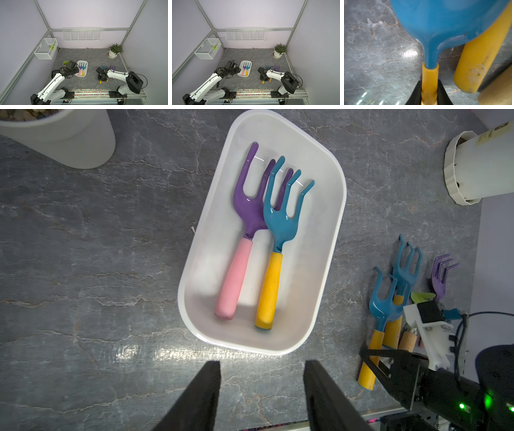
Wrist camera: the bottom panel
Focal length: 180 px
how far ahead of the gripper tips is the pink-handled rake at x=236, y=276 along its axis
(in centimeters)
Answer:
Along the gripper's pointing direction, the pink-handled rake at x=236, y=276 lies ahead of the fingertips by 14.3 centimeters.
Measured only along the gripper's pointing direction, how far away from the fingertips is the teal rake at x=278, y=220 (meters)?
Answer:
Ignoring sideways offset, the teal rake at x=278, y=220 is ahead of the fingertips along the approach axis by 0.191 meters.
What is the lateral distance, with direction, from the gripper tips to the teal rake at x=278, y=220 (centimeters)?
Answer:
The left-right offset of the teal rake at x=278, y=220 with respect to the end effector is 2.7 centimeters to the right.
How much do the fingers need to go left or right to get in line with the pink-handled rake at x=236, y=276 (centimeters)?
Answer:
Relative to the jaws, the side-to-side position of the pink-handled rake at x=236, y=276 is 2.9 centimeters to the left.
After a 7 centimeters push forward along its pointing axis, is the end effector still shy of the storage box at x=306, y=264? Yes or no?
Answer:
Yes
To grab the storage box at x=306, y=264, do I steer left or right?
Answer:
With respect to the fingers, the storage box at x=306, y=264 is located on the right.
